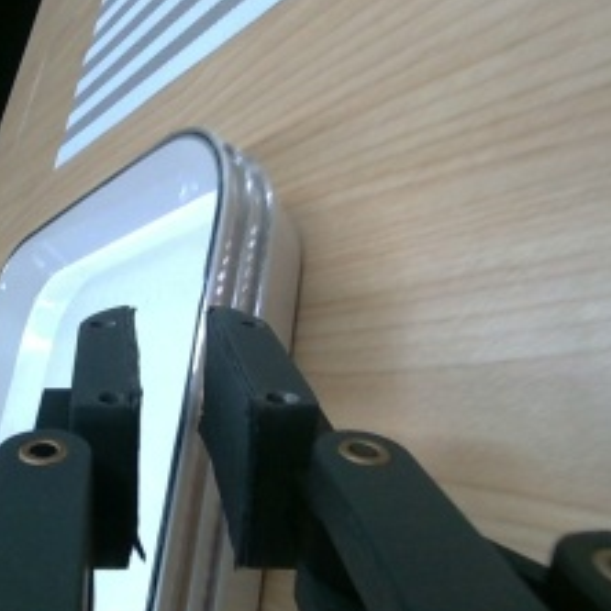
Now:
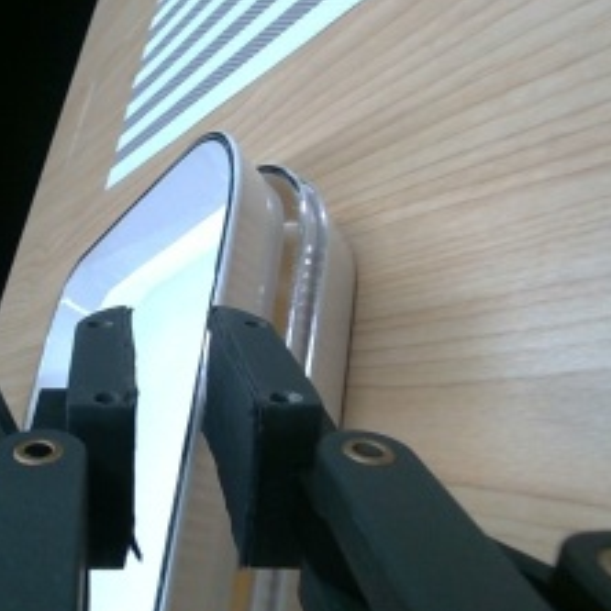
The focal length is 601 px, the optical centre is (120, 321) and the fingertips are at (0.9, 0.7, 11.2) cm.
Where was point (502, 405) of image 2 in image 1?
[441, 394]
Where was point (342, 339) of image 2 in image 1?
[287, 325]
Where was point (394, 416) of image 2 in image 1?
[337, 405]
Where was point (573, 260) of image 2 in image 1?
[513, 245]
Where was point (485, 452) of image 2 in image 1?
[424, 442]
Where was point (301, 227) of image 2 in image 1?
[246, 207]
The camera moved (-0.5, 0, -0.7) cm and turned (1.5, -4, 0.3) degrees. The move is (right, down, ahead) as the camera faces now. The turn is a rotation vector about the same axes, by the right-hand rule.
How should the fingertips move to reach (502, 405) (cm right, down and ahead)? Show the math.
Match in image 1: (441, 394)
Lens distortion: small
With the camera's turn undone = (441, 394) rotated by (-1.5, 4, -0.3) degrees = (499, 412)
Disparity in y = 412 - 405 = 7 px, too small to triangulate
Depth ≈ 10.7 cm
Right of the camera = (x - centre x) · depth / focal length = (502 - 120) · 10.7 / 601 = 6.8 cm
Down from the camera = (y - centre y) · depth / focal length = (405 - 321) · 10.7 / 601 = 1.5 cm
Offset = (right, down, depth) - fingertips = (6.8, 1.5, 10.7) - (0.9, 0.7, 11.2) = (5.9, 0.8, -0.5) cm
Between the fingers? no
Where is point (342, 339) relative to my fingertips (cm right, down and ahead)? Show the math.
Match in image 1: (287, 325)
Lens distortion: small
With the camera's turn undone = (287, 325) rotated by (-1.5, 4, -0.3) degrees = (333, 340)
Disparity in x = 333 - 342 = -9 px, too small to triangulate
Depth ≈ 13.7 cm
Right of the camera = (x - centre x) · depth / focal length = (342 - 120) · 13.7 / 601 = 5.1 cm
Down from the camera = (y - centre y) · depth / focal length = (339 - 321) · 13.7 / 601 = 0.4 cm
Offset = (right, down, depth) - fingertips = (5.1, 0.4, 13.7) - (0.9, 0.7, 11.2) = (4.2, -0.3, 2.5) cm
Between the fingers? no
